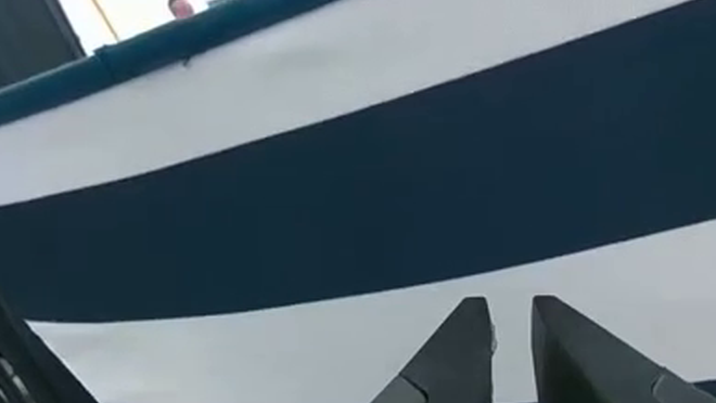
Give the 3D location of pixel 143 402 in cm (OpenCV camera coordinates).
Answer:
(-10.4, 10.0, 31.4)

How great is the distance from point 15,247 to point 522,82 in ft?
0.727

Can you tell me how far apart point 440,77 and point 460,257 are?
60mm

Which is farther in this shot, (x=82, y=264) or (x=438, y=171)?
(x=82, y=264)

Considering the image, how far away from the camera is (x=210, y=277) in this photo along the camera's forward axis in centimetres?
23.3

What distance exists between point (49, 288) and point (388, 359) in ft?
0.512

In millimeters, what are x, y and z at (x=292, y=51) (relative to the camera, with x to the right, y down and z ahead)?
(-17, -41, 171)

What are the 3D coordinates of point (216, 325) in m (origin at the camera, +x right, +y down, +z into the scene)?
(-0.055, 0.049, 0.248)

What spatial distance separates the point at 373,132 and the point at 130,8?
4953 mm

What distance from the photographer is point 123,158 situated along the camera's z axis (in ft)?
0.698

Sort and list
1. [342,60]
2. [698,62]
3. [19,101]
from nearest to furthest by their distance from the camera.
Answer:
[698,62]
[342,60]
[19,101]

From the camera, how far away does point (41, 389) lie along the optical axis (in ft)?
6.216

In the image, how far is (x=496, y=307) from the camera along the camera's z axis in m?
0.196

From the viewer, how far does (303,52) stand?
17.0 cm

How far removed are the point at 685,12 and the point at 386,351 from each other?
0.150 m

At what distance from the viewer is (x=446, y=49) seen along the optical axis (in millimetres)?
159

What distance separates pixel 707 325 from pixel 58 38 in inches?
109.16

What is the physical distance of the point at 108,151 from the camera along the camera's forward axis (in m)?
0.213

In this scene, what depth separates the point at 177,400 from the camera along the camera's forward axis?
0.977 ft

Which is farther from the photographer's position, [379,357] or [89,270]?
[89,270]

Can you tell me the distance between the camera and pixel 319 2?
161 millimetres

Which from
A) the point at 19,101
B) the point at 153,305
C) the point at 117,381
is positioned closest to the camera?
the point at 19,101

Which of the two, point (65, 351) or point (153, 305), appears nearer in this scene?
point (153, 305)
